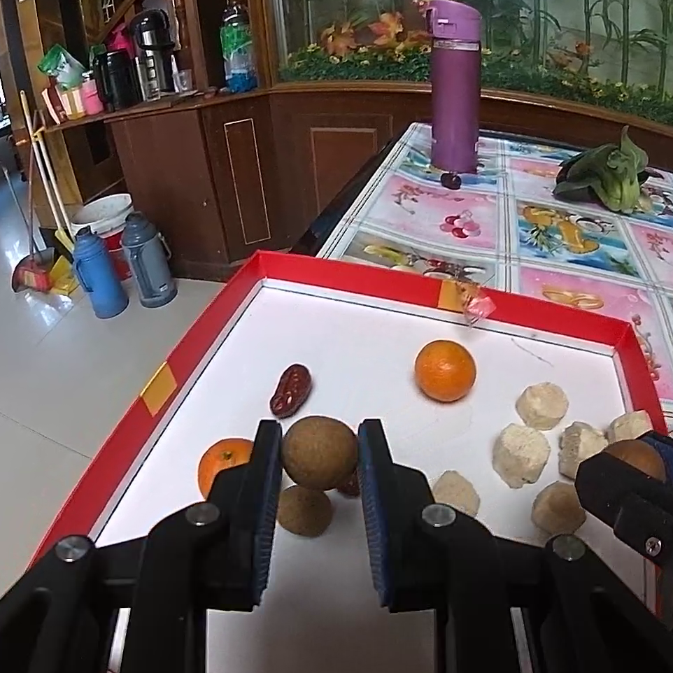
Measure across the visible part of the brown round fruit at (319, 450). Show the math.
Actual size ≈ 2.0 cm
Edge pixels: (312, 489), (326, 417)
Size in the image = √((326 - 312)² + (489 - 417)²) = 73 px
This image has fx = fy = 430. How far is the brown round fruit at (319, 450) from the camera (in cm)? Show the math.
Distance from the camera = focal length × actual size / size in the image = 430 × 2.0 / 73 = 11.8 cm
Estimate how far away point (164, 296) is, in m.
1.595
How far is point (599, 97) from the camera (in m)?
0.998
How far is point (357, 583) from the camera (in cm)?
15.0
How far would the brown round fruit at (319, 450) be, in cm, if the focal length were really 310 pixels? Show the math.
Distance from the camera = focal length × actual size / size in the image = 310 × 2.0 / 73 = 8.5 cm
